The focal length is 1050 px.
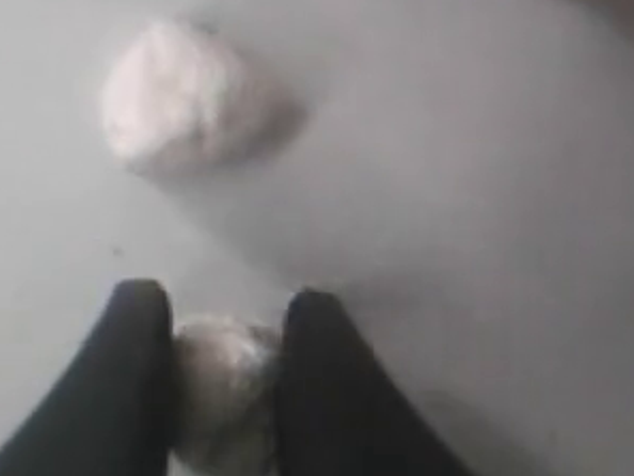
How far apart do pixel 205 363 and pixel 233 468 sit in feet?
0.04

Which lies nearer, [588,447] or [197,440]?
[197,440]

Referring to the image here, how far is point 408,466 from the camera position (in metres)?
0.09

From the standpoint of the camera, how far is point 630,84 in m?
0.13

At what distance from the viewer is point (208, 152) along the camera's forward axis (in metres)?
0.13

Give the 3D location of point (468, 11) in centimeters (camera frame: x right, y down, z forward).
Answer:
(1.9, -2.8, 12.8)

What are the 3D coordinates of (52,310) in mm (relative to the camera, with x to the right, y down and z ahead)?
(-33, 9, 130)

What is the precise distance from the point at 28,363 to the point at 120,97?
3.5 cm

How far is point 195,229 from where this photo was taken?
0.13m

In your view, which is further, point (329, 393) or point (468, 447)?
point (468, 447)

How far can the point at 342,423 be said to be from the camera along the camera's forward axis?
3.71 inches

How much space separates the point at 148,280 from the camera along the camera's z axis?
0.13 m

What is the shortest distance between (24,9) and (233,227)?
0.122ft

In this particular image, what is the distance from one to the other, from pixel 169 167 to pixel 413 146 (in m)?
0.03

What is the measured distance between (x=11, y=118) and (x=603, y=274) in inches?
2.95

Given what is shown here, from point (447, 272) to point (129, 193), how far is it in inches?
1.59

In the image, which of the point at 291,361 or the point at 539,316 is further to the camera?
the point at 539,316

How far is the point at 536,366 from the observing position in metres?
0.13

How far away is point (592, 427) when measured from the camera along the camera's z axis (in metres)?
0.14

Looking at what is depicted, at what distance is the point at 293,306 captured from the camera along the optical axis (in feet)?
0.42

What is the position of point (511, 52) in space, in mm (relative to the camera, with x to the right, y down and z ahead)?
(24, -23, 129)
